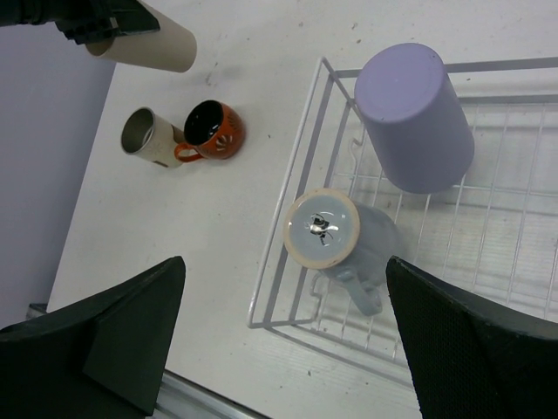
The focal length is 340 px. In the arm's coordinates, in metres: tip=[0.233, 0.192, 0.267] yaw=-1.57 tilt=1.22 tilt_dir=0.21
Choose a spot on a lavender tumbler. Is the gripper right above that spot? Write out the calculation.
Lavender tumbler: at (407, 102)
Where the gripper would land: (405, 292)
Error right in the picture ≈ 0.047 m
Error up in the picture ≈ 0.109 m
Picture right, in the arm's axes = (cos(yaw), sin(yaw)) = (cos(-1.57), sin(-1.57)) = (0.001, -1.000)
Picture up, in the arm's axes = (-sin(yaw), cos(yaw)) = (1.000, 0.001)
Move = error right · picture right + error up · picture up = 0.047 · (0.001, -1.000) + 0.109 · (1.000, 0.001) = (0.109, -0.047) m
New position = tip + move = (0.233, 0.192) + (0.109, -0.047) = (0.342, 0.145) m
Length of the move = √(0.109² + (-0.047)²) = 0.119 m
Lined up (within 0.02 m)? 0.119 ≥ 0.02, so no
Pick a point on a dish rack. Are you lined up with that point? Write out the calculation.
Dish rack: at (483, 235)
Where the gripper would land: (405, 292)
Error right in the picture ≈ 0.080 m
Error up in the picture ≈ 0.051 m
Picture right, in the arm's axes = (cos(yaw), sin(yaw)) = (cos(-1.57), sin(-1.57)) = (0.001, -1.000)
Picture up, in the arm's axes = (-sin(yaw), cos(yaw)) = (1.000, 0.001)
Move = error right · picture right + error up · picture up = 0.080 · (0.001, -1.000) + 0.051 · (1.000, 0.001) = (0.051, -0.080) m
New position = tip + move = (0.233, 0.192) + (0.051, -0.080) = (0.284, 0.112) m
Length of the move = √(0.051² + (-0.080)²) = 0.095 m
Lined up (within 0.02 m)? 0.095 ≥ 0.02, so no
